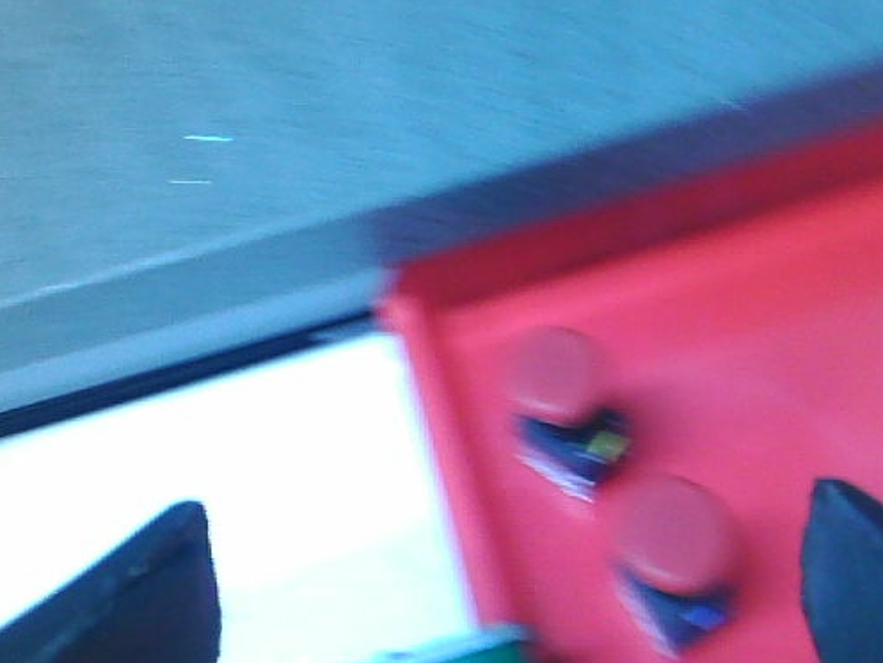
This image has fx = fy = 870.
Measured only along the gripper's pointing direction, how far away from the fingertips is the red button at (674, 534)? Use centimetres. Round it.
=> around 14 cm
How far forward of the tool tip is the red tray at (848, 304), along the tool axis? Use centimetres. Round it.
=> around 29 cm
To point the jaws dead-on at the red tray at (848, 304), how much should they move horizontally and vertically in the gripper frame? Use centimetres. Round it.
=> 16 cm to the right; 7 cm down
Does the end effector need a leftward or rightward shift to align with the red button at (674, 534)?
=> right
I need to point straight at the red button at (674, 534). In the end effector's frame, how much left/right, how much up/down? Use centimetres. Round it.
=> 5 cm to the right; 9 cm down
